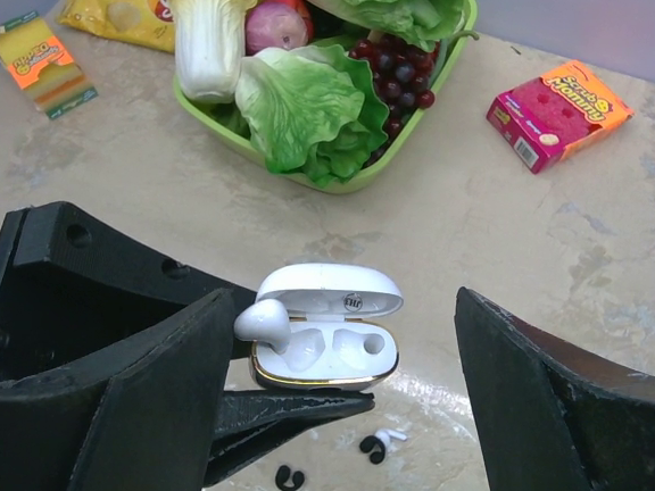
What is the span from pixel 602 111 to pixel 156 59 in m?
0.597

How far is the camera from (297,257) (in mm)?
513

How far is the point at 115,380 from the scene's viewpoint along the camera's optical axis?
77 mm

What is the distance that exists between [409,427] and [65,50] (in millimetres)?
612

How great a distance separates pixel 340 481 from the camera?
1.386 ft

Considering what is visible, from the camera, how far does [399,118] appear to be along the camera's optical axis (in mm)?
488

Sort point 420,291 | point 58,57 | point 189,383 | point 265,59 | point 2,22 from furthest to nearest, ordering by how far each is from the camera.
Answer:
1. point 2,22
2. point 58,57
3. point 420,291
4. point 265,59
5. point 189,383

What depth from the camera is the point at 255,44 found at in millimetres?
506

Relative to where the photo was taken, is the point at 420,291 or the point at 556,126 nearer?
the point at 420,291

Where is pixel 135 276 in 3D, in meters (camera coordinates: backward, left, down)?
(-0.146, 0.061, 0.010)

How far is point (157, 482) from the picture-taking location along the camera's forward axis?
90 millimetres

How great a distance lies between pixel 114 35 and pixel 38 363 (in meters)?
0.646

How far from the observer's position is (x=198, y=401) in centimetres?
11.3

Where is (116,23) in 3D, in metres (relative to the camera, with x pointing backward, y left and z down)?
(-0.637, 0.296, -0.312)

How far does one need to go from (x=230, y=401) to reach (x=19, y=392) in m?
0.085

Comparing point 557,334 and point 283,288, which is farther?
point 557,334

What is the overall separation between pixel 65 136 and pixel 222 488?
0.466m

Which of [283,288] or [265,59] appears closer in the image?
[283,288]

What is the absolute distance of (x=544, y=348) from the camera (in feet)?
0.295

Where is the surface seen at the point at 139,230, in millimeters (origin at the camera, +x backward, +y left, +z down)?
(-530, 219, -18)

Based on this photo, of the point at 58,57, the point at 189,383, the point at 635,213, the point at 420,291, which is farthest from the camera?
the point at 58,57

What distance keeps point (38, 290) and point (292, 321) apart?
78mm

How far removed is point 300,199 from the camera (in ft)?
1.778
